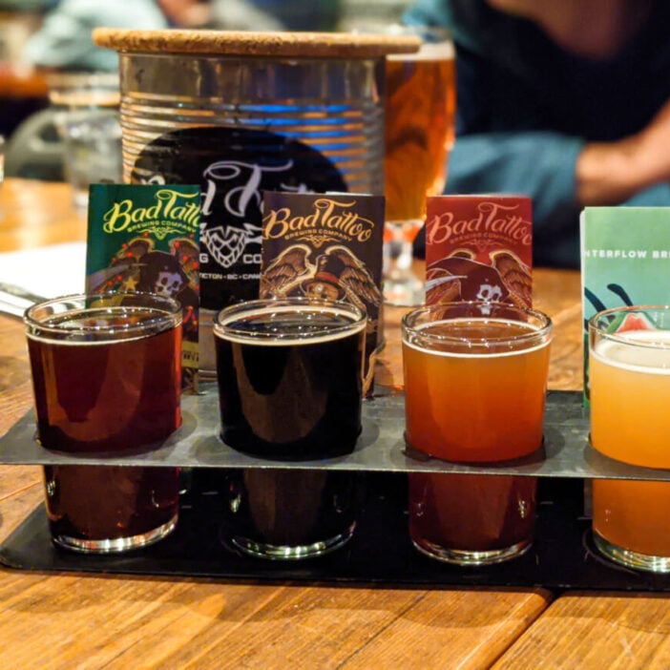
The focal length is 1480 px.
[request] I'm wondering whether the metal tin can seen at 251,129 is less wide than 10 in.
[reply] yes
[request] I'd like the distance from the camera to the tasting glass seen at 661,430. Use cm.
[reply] about 62 cm
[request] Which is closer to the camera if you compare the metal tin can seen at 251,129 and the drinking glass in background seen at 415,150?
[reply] the metal tin can
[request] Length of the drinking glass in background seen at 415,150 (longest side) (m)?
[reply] about 0.18 m
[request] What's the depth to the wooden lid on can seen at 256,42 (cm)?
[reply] about 72 cm
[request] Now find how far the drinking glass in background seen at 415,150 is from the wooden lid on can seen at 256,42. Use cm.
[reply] about 27 cm
